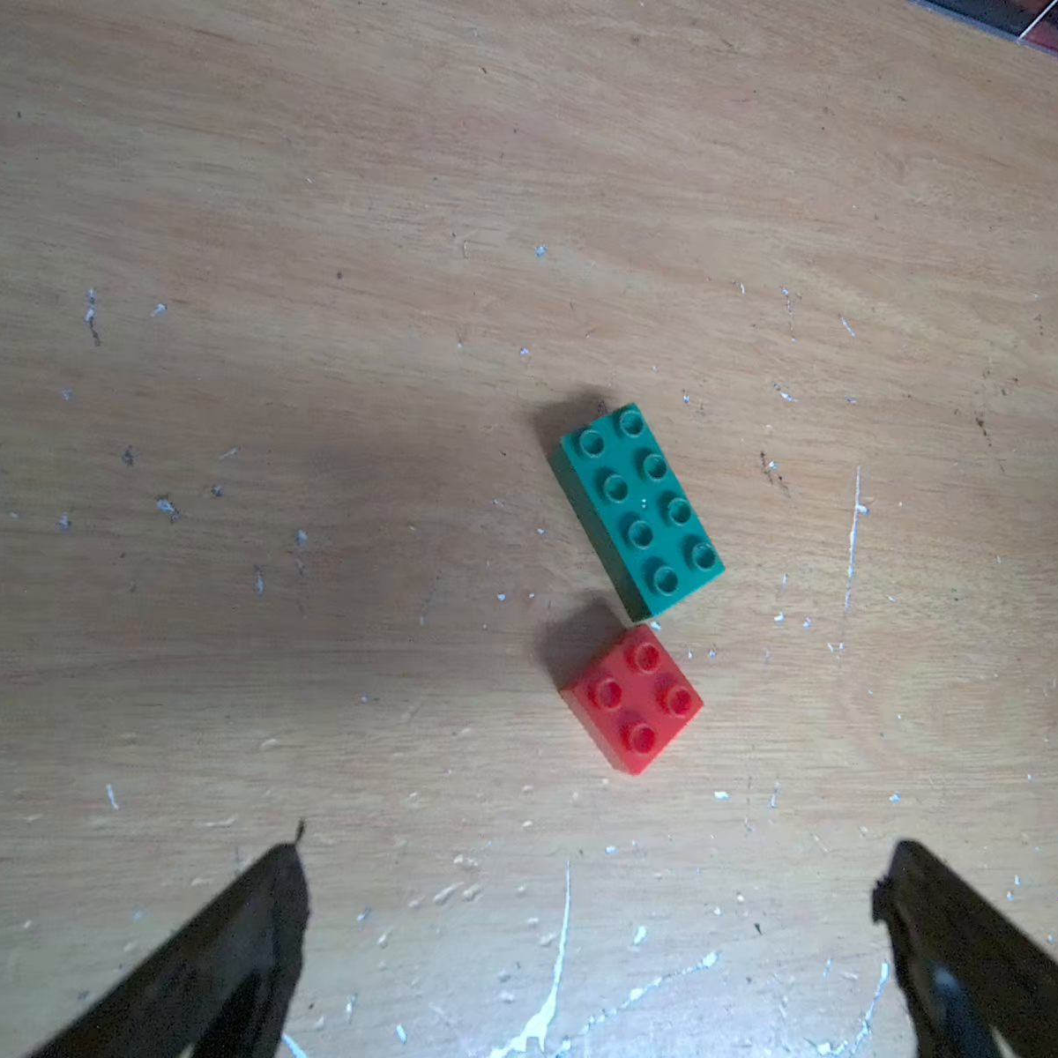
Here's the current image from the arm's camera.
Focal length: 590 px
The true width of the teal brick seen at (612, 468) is 0.036 m.
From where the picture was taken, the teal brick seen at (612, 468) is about 0.202 m away.
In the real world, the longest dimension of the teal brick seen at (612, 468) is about 0.062 m.
